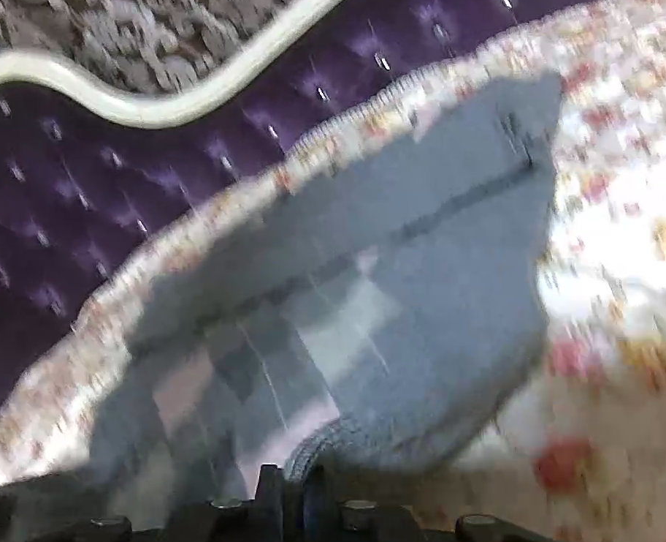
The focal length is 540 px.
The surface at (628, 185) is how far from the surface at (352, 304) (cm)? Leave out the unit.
16.7
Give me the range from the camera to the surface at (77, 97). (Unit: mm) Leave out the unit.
786
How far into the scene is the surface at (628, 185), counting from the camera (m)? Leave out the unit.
0.252
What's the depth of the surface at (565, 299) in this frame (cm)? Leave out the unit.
22.1
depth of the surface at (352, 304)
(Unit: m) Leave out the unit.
0.308
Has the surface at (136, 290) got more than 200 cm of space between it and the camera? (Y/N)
N.
